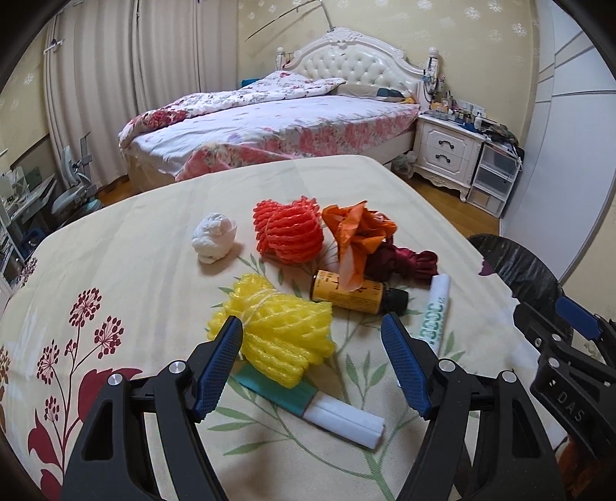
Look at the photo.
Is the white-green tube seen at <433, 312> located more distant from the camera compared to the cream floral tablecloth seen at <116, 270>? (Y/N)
N
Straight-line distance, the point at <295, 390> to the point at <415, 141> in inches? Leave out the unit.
75.2
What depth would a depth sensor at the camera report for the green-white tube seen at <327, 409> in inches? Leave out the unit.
4.5
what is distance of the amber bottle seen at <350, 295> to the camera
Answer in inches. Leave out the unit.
6.3
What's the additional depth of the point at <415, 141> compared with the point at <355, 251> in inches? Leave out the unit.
54.9
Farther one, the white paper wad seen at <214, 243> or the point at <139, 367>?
white paper wad seen at <214, 243>
